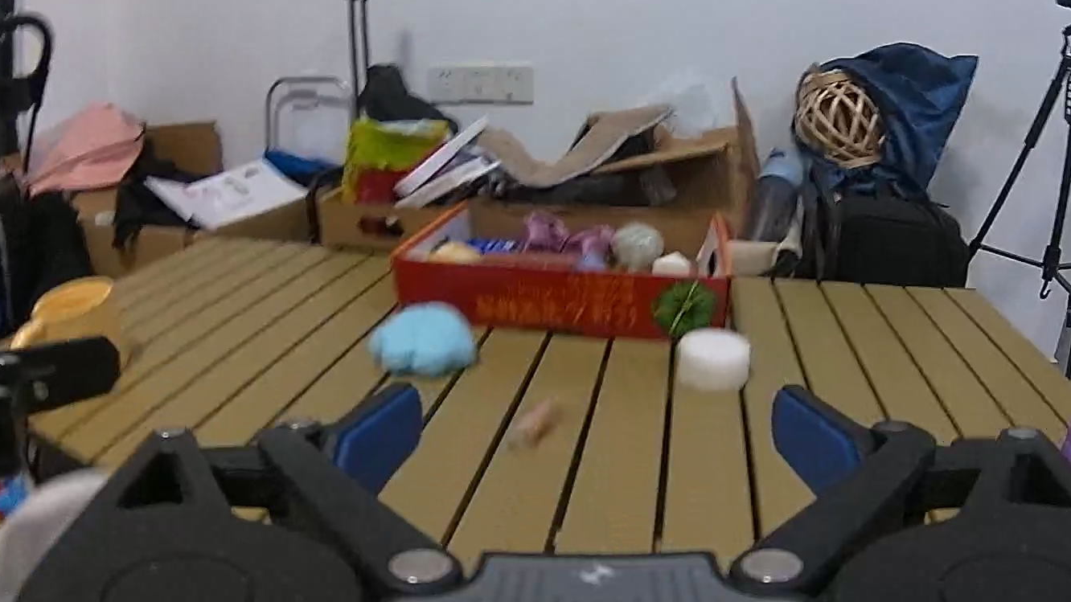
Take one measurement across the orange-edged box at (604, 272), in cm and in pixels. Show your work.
Actual size ~ 31.5 cm
Edge pixels: (391, 263), (729, 278)
Size in pixels = sqrt((729 - 391)**2 + (278 - 263)**2) = 338 px
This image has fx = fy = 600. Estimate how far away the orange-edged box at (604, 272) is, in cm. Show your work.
Depth = focal length * actual size / size in pixels = 600 * 31.5 / 338 = 55.9 cm
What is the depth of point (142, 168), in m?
1.317
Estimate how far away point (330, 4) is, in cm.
128.3
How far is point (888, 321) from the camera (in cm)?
58.5
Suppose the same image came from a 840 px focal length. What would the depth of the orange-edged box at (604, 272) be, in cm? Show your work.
Depth = focal length * actual size / size in pixels = 840 * 31.5 / 338 = 78.3 cm
